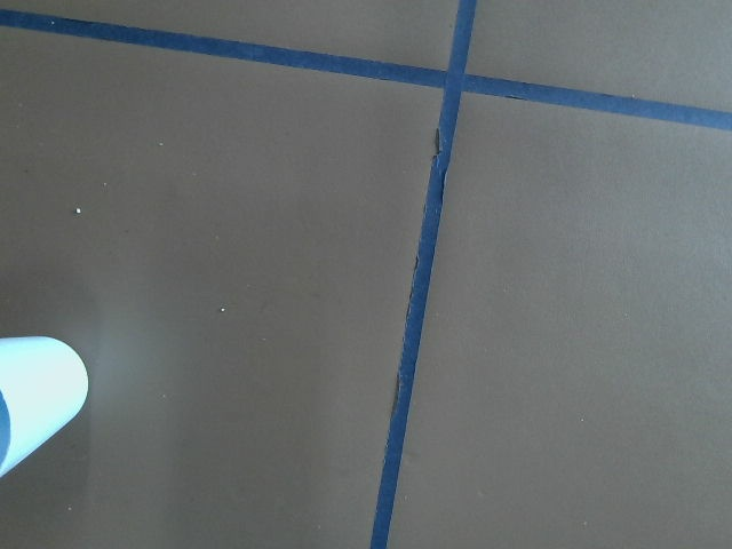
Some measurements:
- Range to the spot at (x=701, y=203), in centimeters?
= 31.1
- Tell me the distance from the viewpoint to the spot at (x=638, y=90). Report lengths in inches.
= 12.1
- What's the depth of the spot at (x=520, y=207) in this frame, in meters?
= 0.314
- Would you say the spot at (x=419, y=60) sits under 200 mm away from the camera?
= nope
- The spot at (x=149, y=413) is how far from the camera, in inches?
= 12.9
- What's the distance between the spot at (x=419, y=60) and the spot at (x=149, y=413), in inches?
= 10.7
